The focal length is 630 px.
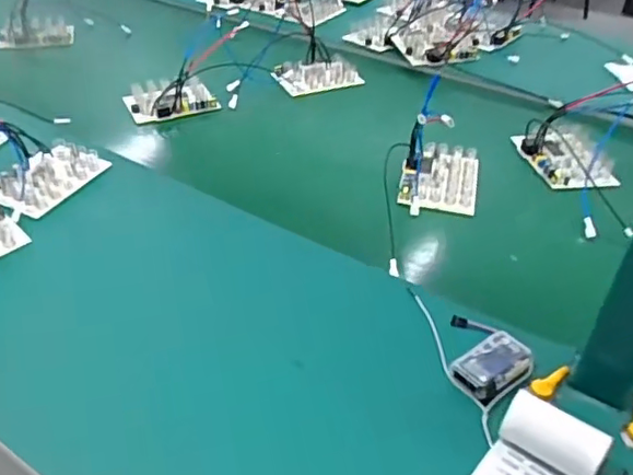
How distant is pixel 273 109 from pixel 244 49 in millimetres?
99

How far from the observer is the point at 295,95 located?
37.80 inches

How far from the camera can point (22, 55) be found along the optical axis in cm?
107.5

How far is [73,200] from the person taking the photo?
2.344 ft

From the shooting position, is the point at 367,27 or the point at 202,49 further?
the point at 367,27

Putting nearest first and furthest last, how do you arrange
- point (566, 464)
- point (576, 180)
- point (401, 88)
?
point (566, 464)
point (576, 180)
point (401, 88)

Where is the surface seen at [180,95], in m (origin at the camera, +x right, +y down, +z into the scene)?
(-0.193, -0.202, 0.894)

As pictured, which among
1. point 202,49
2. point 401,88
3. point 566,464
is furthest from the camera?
point 401,88

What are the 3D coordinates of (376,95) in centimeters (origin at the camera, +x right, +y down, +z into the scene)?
(9.2, -21.8, 98.6)

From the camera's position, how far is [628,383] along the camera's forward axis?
0.51 metres

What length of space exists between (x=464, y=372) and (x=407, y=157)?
0.33 metres

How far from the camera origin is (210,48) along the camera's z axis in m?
0.90

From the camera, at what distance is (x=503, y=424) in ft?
1.61

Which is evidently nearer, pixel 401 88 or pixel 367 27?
pixel 401 88

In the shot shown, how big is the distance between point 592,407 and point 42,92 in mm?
942

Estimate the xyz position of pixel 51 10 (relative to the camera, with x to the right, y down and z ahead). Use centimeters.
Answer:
(-47.3, -40.6, 110.6)

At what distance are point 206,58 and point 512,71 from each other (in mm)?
506

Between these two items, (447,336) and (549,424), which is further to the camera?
(447,336)

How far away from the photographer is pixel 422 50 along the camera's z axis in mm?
1035

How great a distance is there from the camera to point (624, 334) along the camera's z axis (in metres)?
0.50

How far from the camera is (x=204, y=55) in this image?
2.937ft

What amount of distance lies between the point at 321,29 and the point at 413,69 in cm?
21.5

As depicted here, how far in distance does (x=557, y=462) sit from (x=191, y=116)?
651 mm
